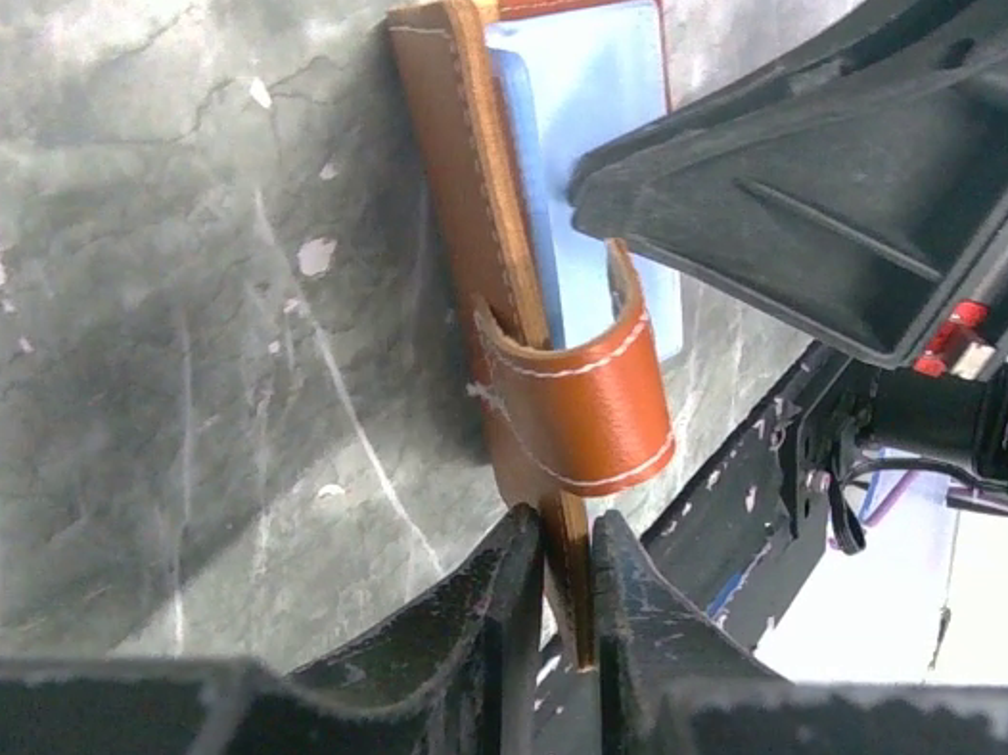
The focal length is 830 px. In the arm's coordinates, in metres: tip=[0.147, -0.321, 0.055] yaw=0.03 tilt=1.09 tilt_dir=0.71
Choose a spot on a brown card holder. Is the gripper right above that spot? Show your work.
Brown card holder: at (572, 403)
Where the gripper would land: (378, 468)
Gap right in the image ≈ -0.032 m (measured parallel to the ground, though from here the point appears right of the landing spot)
Gap up in the image ≈ 0.033 m
Image right, in the arm's axes = (cos(yaw), sin(yaw)) = (cos(0.03), sin(0.03)) = (1.000, 0.030)
Image up, in the arm's axes = (-sin(yaw), cos(yaw)) = (-0.030, 1.000)
Move = gap right × image right + gap up × image up = -0.032 × (1.000, 0.030) + 0.033 × (-0.030, 1.000) = (-0.033, 0.032) m
Target = tip + move = (0.147, -0.321) + (-0.033, 0.032) = (0.114, -0.289) m
Length of the move = √((-0.033)² + 0.032²) = 0.046 m
Lined up (within 0.02 m)? 0.046 ≥ 0.02, so no
